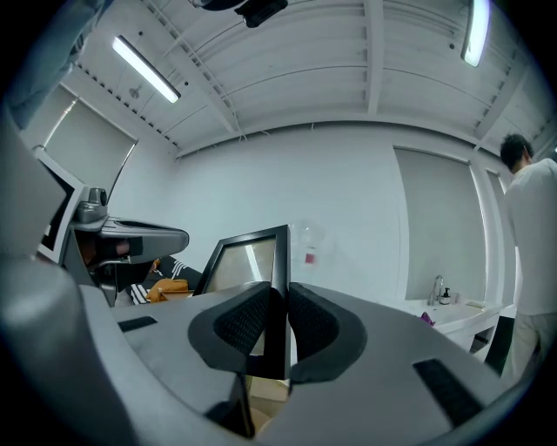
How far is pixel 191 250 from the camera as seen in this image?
1.62 m

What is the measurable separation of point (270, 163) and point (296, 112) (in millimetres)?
839

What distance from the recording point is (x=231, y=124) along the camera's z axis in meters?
1.68

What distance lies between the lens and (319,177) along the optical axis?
130.8cm

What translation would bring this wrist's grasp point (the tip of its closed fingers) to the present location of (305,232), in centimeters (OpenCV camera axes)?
(16.8, 4.5, 74.1)

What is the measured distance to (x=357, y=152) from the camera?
124.7 centimetres

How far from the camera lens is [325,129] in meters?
1.49

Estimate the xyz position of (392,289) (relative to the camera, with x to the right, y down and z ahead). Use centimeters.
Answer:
(90.2, 58.7, 78.9)

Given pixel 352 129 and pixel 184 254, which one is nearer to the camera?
pixel 352 129

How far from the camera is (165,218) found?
2.16 m

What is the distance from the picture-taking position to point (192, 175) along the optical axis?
2215 mm

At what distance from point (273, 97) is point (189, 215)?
2129 mm

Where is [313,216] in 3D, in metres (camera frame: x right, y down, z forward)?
(0.312, -0.007, 1.209)

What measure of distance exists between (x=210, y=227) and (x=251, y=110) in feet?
5.82

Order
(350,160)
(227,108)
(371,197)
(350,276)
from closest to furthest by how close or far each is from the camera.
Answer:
(350,276) < (371,197) < (350,160) < (227,108)

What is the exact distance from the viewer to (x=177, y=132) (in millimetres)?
2033

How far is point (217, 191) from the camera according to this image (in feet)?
5.88

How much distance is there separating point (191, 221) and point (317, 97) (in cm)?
245.8

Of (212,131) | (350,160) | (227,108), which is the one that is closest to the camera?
(350,160)

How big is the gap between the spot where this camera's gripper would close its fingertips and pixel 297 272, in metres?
0.72

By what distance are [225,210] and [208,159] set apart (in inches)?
51.77

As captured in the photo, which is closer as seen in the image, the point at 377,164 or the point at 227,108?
the point at 377,164

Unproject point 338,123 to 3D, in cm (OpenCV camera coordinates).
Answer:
(78.1, -125.6, 144.8)

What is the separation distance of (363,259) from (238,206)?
1416 millimetres

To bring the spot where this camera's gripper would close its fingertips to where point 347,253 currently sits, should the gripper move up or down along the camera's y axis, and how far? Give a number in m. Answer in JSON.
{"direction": "down", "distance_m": 0.248}

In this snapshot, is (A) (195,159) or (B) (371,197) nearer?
(B) (371,197)

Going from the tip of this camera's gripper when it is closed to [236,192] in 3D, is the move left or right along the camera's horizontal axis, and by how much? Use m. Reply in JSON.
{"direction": "left", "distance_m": 0.569}
